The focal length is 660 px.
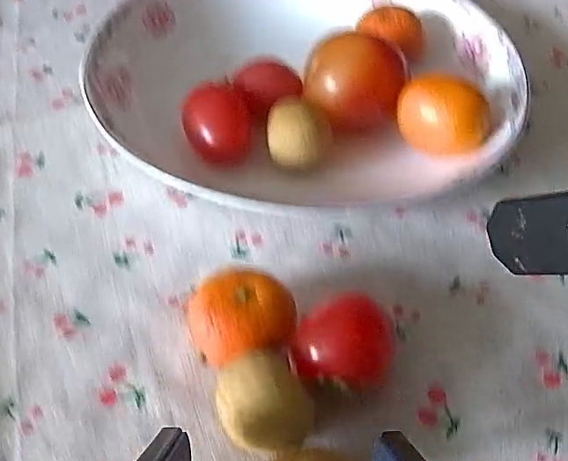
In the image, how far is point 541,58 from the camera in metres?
0.33

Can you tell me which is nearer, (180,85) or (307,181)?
(307,181)

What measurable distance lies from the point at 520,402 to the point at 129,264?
0.469ft

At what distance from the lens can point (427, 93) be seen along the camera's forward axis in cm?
23.5

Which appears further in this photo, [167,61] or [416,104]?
[167,61]

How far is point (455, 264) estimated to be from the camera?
0.775 feet

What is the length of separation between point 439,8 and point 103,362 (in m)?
0.22

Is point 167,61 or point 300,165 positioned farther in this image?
point 167,61

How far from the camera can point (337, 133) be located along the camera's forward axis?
257 millimetres

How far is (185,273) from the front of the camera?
0.23 m

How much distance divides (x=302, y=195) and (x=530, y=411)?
111 mm

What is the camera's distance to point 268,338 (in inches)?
7.52

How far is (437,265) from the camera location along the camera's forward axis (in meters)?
0.24

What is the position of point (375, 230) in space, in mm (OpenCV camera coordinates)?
(34, 0, 245)

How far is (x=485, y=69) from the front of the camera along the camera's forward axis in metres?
0.28

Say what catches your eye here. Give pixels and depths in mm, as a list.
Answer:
- white bowl (148, 53): 285 mm
- tomato (343, 340): 185 mm
- tan fruit (264, 402): 172 mm

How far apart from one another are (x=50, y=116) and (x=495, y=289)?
203 millimetres

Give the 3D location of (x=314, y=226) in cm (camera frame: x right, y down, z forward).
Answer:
(1.1, -0.2, 24.6)
